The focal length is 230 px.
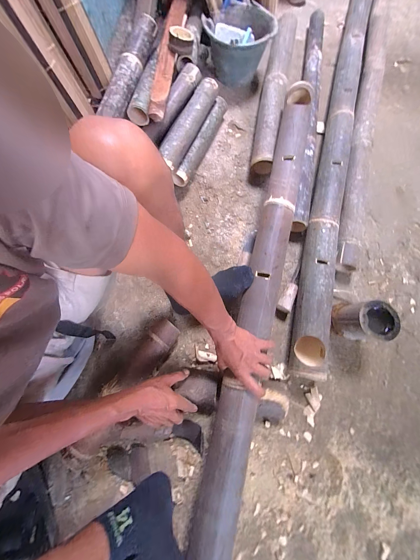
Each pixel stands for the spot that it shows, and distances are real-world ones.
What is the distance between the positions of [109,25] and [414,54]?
127.9 centimetres

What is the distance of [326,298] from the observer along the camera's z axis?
595 mm

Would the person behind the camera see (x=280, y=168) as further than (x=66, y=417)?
Yes

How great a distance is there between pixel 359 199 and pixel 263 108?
0.47m

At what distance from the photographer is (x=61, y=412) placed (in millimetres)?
369

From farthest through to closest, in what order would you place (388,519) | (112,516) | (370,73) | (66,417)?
1. (370,73)
2. (388,519)
3. (112,516)
4. (66,417)

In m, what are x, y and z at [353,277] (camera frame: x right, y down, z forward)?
(0.442, -0.011, 0.695)

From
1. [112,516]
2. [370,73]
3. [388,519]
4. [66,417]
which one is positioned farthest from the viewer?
[370,73]

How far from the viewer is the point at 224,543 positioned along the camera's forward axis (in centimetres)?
45.0

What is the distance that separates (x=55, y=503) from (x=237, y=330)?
0.55m

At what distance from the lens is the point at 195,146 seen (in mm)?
721

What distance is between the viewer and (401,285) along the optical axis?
709 mm

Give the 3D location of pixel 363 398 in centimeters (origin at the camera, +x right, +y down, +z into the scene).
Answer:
(40.7, 31.1, 62.1)

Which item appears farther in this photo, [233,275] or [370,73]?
[370,73]

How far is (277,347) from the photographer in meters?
0.65

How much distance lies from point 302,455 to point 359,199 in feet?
2.38

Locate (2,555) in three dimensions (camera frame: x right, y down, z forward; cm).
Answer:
(-38.0, 50.2, 45.6)

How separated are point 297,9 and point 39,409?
176.8 cm

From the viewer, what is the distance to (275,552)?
0.55m

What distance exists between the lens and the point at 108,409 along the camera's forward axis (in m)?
0.41

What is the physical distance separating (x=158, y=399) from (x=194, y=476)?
0.25m

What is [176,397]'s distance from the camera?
49.6 cm

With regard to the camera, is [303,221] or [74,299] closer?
[74,299]
